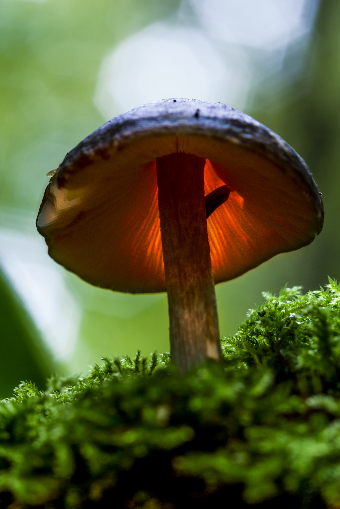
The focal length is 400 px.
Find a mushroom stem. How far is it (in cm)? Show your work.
Position in the image: (186, 260)
Endpoints: (177, 152), (196, 364)
Span in pixels = √((196 − 177)² + (364 − 152)²) = 213 px
Real span ≈ 4.5 cm
Distance from the camera = focal length × real span / span in pixels = 400 × 4.5 / 213 = 8.5 cm
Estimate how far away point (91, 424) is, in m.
0.055
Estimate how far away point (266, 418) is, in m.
0.054
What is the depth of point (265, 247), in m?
0.114
